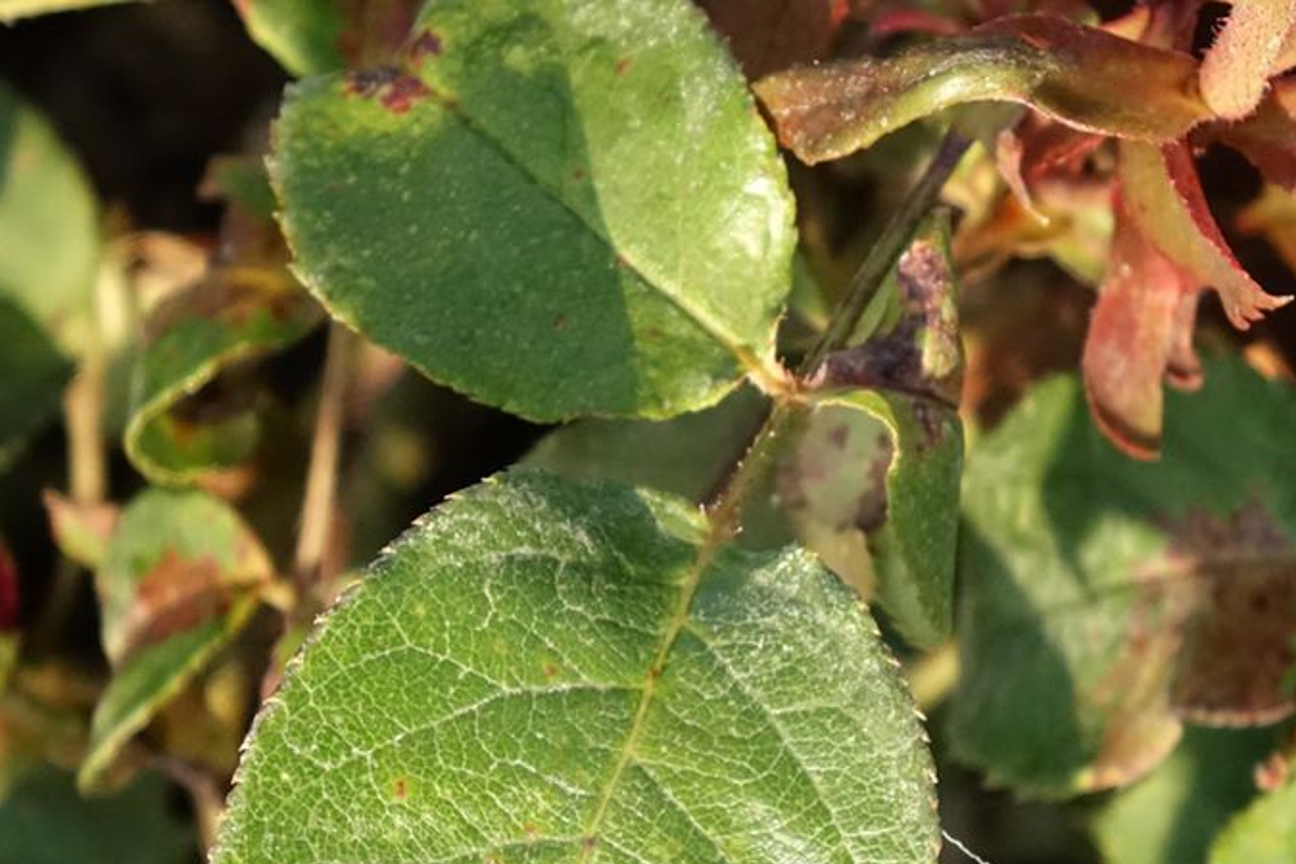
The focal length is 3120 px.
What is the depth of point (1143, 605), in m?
0.220
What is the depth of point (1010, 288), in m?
0.238
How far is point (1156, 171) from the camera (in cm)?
18.6
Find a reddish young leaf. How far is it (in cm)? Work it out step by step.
Location: (987, 73)
Edges: (761, 96), (1195, 73)
Size in pixels = sqrt((1195 - 761)^2 + (96 - 73)^2) = 435 px
Physical size: about 2.5 cm
Distance = focal length * physical size / size in pixels = 3120 * 2.5 / 435 = 17.9 cm
